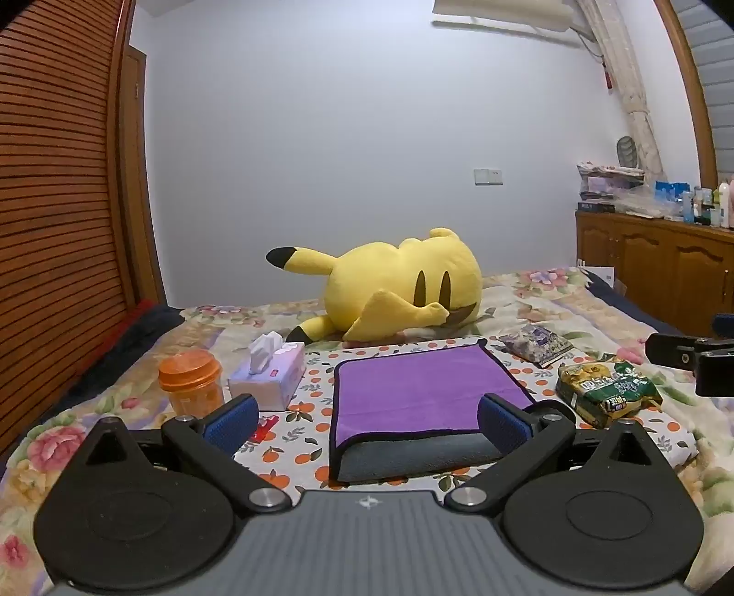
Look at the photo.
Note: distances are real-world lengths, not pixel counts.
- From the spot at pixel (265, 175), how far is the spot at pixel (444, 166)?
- Approximately 98 centimetres
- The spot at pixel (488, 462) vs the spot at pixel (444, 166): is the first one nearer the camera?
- Yes
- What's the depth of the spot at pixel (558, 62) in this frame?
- Approximately 147 centimetres
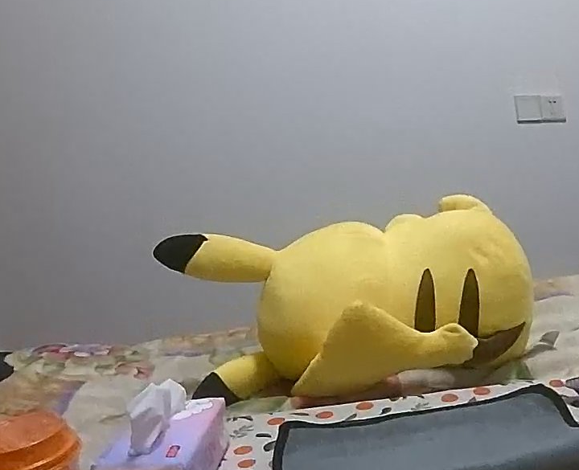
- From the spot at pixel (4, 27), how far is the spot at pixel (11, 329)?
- Approximately 107 centimetres
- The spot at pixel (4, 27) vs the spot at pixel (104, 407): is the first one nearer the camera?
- No
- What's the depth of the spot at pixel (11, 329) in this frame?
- Approximately 195 centimetres
